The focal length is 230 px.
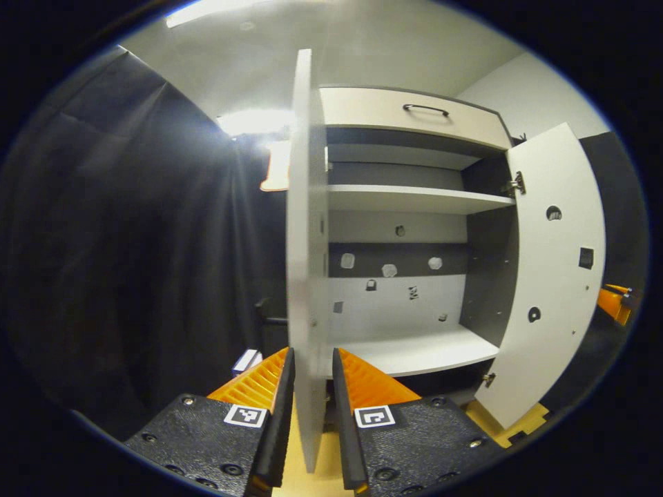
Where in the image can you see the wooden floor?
(526, 422)

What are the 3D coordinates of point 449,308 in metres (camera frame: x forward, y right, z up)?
(0.686, 0.429, -0.243)

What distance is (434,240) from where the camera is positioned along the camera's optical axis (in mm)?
690

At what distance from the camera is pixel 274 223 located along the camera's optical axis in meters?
1.009

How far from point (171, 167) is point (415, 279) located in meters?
0.954

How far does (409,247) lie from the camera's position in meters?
0.694

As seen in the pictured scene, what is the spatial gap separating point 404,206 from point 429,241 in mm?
198

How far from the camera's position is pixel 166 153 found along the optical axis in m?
0.533

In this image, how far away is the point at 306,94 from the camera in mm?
154

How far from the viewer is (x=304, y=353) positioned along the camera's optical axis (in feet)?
0.489

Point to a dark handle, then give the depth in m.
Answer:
(425,108), 0.407 m

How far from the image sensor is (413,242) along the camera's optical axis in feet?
2.274

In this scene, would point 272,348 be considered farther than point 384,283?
Yes

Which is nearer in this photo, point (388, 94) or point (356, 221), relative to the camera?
point (388, 94)

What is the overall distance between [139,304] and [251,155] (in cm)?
95.3

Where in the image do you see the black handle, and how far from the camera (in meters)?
[265, 314], 0.985 meters

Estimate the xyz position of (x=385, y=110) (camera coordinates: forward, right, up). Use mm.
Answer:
(407, 129, 361)

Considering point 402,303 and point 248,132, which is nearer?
point 402,303

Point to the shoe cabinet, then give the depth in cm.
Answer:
(413, 200), 48.4 cm

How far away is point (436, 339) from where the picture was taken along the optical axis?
58.4 cm

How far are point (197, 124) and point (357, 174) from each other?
71.0 centimetres
